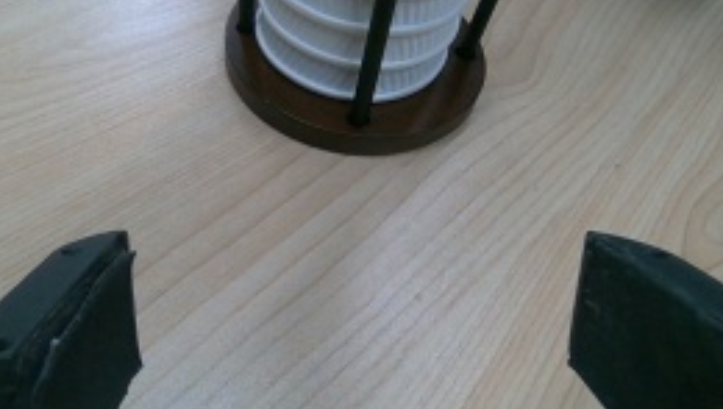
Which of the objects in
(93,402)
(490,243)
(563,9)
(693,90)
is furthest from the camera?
(563,9)

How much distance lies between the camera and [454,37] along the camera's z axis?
0.778 ft

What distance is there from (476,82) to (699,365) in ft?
0.62

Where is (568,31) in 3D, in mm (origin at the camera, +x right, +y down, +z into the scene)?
(97, -82, 305)

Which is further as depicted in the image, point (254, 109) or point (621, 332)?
point (254, 109)

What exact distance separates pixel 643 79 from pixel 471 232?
0.436 feet

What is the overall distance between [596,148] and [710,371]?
0.19 metres

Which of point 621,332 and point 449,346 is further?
point 449,346

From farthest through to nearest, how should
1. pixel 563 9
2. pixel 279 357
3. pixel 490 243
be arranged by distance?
1. pixel 563 9
2. pixel 490 243
3. pixel 279 357

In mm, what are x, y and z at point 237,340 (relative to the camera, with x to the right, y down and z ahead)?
(-37, 41, 175)

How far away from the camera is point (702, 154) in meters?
0.27

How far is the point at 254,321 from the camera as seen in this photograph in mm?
180

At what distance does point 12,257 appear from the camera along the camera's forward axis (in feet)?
0.58

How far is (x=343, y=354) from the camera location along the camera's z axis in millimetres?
179

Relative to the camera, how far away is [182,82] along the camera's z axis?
23.5cm

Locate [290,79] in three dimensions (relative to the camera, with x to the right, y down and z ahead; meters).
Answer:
(-0.027, -0.047, 0.228)

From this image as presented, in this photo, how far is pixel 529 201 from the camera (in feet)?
0.76

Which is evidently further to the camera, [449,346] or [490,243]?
[490,243]

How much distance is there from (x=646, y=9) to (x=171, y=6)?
0.777ft

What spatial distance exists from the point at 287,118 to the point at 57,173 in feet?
0.28

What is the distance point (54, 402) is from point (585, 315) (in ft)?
0.26

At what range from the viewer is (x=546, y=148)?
0.824ft

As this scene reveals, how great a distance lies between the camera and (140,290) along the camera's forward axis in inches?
7.03
